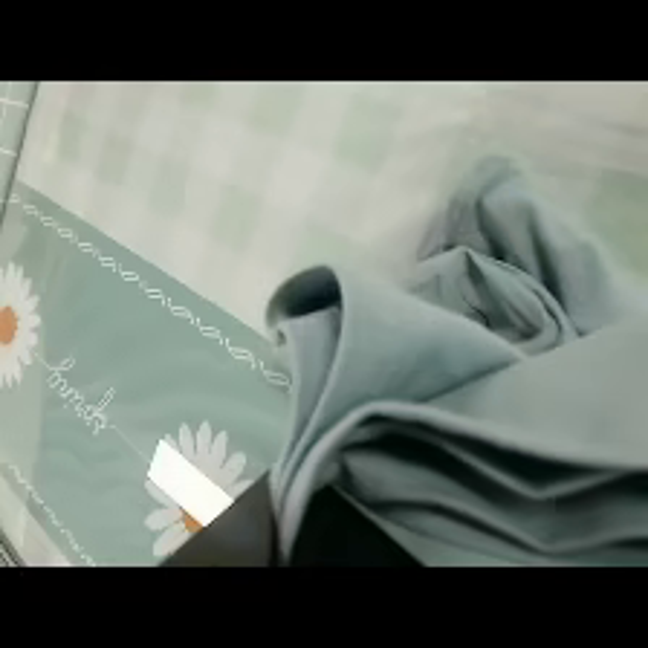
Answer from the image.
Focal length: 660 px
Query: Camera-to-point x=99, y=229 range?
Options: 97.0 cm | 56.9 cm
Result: 56.9 cm
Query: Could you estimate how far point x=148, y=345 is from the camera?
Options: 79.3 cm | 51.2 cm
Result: 51.2 cm
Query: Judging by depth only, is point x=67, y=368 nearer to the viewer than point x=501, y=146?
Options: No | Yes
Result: No
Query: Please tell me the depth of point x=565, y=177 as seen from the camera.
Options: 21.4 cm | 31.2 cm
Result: 31.2 cm
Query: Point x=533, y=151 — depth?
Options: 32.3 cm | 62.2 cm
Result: 32.3 cm
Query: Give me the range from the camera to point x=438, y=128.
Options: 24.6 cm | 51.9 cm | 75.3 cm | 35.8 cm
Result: 35.8 cm
